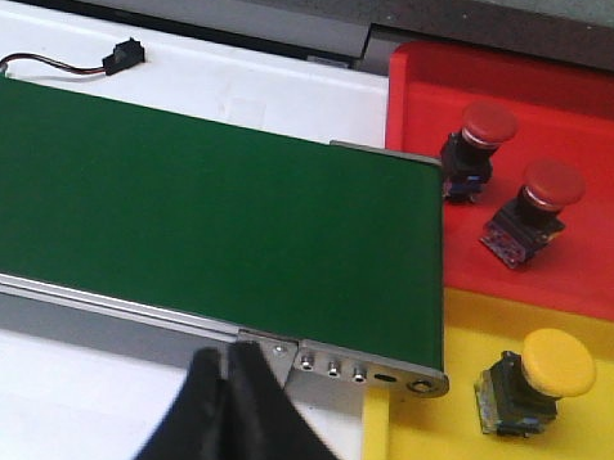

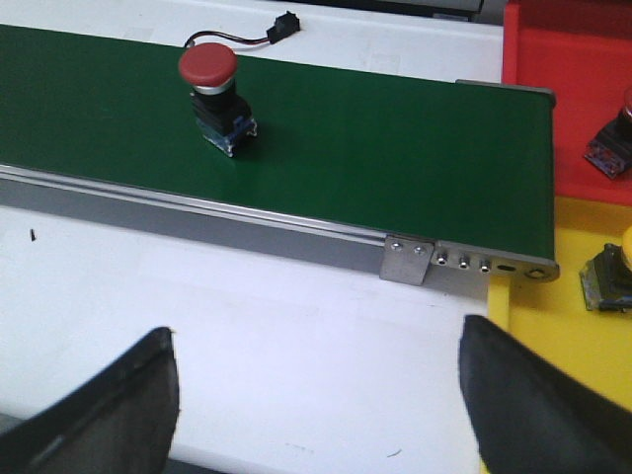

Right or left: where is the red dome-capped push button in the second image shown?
left
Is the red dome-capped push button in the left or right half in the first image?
right
